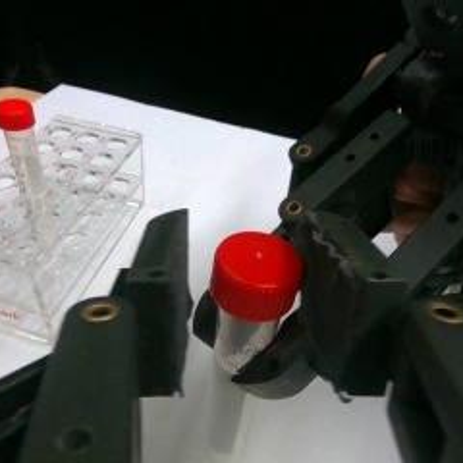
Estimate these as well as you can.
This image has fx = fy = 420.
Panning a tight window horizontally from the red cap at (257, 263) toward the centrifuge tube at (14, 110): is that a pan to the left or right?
left

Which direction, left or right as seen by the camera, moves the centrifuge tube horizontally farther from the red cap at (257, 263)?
left

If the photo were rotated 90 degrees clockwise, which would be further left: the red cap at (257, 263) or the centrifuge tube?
the red cap

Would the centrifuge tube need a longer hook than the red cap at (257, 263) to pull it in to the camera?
yes

